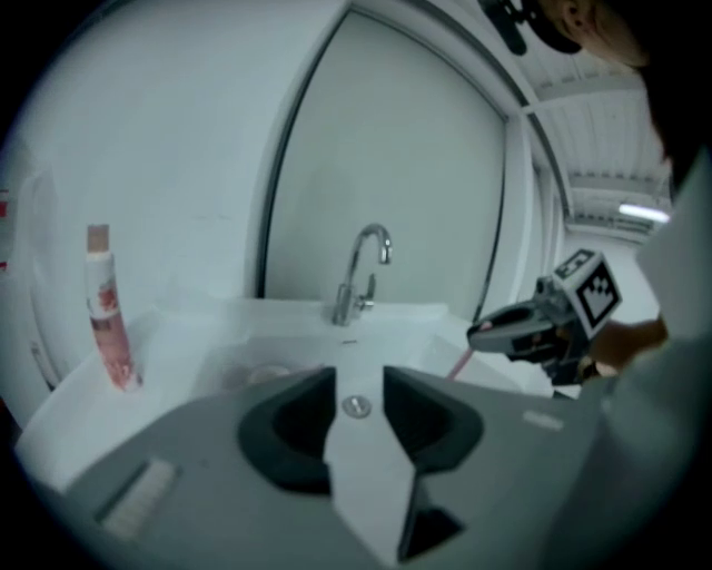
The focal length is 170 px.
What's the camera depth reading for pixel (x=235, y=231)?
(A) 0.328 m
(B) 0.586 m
(A) 0.328 m
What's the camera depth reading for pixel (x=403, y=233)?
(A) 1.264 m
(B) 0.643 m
(B) 0.643 m
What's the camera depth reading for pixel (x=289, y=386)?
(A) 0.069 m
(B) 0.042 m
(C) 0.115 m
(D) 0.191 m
(A) 0.069 m
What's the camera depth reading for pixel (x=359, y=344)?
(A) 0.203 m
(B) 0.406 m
(B) 0.406 m
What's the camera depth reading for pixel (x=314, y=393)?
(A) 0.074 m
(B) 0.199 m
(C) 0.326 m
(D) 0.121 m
(A) 0.074 m
